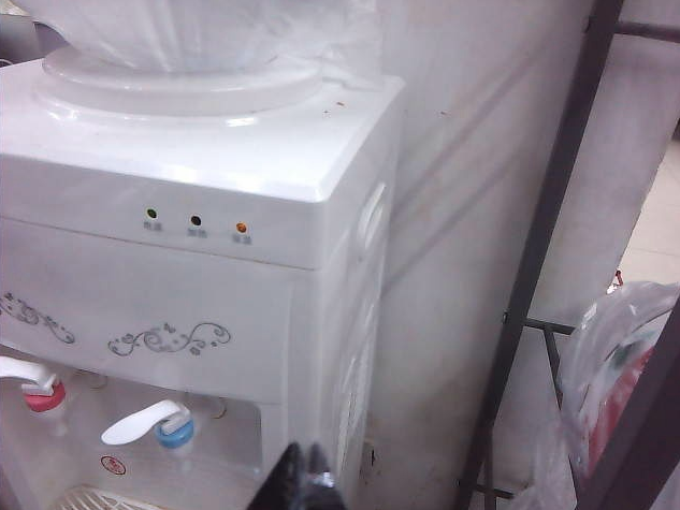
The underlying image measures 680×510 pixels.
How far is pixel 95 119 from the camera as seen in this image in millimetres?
288

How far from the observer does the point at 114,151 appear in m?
0.253

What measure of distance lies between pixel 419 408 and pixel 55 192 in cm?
57.1

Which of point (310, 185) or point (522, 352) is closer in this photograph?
point (310, 185)

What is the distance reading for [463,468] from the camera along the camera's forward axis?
0.731 meters

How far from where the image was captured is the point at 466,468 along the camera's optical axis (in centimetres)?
70.2

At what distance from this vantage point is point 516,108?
465mm

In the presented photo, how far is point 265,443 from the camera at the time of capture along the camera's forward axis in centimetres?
32.6

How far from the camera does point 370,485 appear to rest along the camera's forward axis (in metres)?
0.823

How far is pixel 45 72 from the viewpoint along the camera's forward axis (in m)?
0.323

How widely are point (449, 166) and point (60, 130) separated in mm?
362

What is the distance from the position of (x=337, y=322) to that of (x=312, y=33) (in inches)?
7.44

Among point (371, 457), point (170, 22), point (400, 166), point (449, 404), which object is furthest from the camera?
point (371, 457)

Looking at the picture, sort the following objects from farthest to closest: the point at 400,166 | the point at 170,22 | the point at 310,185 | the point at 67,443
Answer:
1. the point at 400,166
2. the point at 67,443
3. the point at 170,22
4. the point at 310,185

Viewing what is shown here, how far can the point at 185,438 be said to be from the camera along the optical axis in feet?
1.079

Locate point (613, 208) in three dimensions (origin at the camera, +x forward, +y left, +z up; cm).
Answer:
(48.3, -27.1, 4.6)

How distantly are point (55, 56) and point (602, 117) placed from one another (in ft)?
1.460

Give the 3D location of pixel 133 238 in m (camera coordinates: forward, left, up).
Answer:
(0.262, 0.109, 0.009)

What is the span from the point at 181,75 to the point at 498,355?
46.7cm

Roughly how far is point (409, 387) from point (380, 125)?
0.435 metres

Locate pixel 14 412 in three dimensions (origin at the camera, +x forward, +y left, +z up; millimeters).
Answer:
(402, 265, -129)

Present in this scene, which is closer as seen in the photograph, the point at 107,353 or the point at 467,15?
the point at 107,353

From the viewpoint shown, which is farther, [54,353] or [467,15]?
[467,15]
